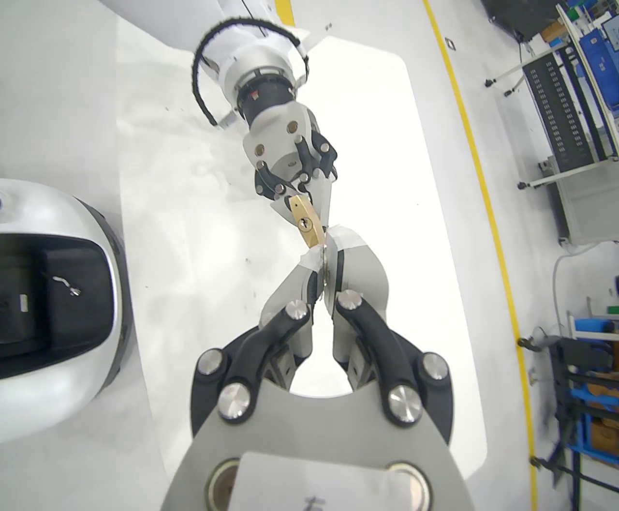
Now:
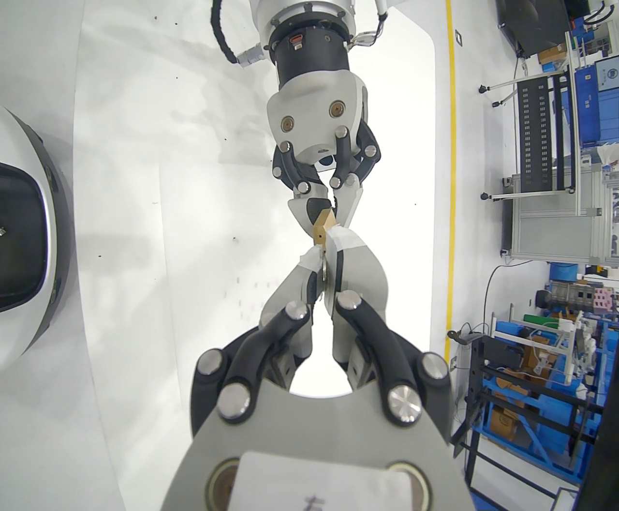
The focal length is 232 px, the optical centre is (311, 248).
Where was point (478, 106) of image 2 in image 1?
[488, 100]
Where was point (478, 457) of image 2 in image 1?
[583, 480]
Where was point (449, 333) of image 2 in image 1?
[519, 341]
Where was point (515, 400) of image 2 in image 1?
[613, 407]
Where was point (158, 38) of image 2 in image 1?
[172, 123]
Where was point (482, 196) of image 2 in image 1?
[520, 186]
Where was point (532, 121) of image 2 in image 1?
[550, 99]
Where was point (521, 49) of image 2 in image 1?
[519, 34]
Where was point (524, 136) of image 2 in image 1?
[546, 115]
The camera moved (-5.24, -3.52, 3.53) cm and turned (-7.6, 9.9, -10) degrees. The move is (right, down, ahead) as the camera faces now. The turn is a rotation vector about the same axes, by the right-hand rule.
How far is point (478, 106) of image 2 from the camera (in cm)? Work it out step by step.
In image 1: (488, 100)
Lens distortion: too large to triangulate
Estimated depth: about 234.5 cm
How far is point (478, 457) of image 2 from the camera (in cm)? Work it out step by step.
In image 1: (583, 480)
Lens distortion: too large to triangulate
Estimated depth: about 225.6 cm
